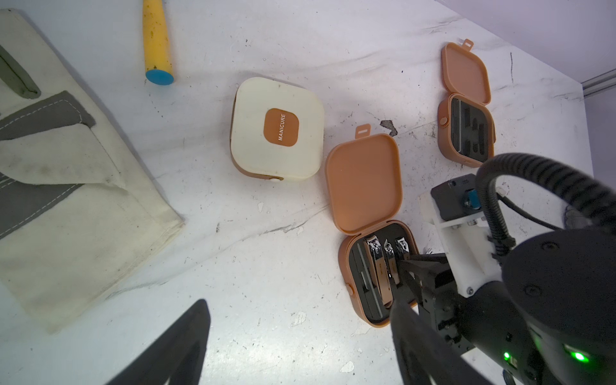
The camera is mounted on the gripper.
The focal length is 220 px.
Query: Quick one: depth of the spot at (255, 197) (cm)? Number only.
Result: 25.6
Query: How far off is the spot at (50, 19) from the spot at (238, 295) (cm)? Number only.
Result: 32.6
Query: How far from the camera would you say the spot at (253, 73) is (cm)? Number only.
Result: 27.7
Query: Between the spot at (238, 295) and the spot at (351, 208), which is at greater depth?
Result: spot at (351, 208)
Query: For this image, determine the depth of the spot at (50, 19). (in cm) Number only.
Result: 21.7
